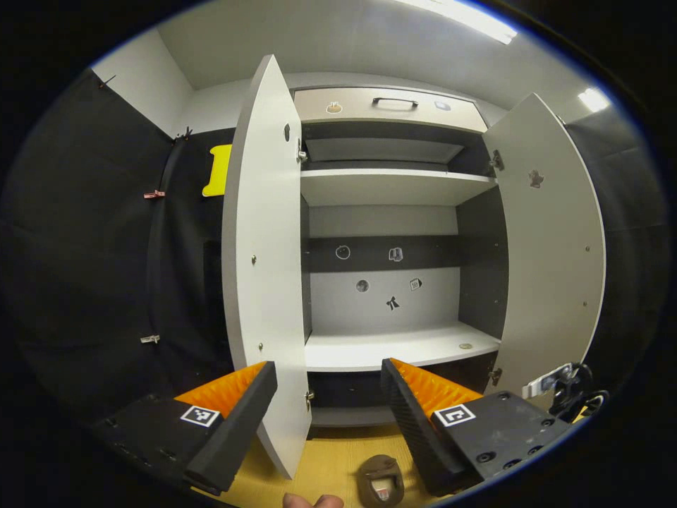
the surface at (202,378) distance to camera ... 78.4 cm.
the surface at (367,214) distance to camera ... 69.4 cm.
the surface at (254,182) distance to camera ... 19.8 cm.
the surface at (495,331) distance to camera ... 43.7 cm.
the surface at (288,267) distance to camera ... 32.9 cm.
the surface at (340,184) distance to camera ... 48.7 cm.
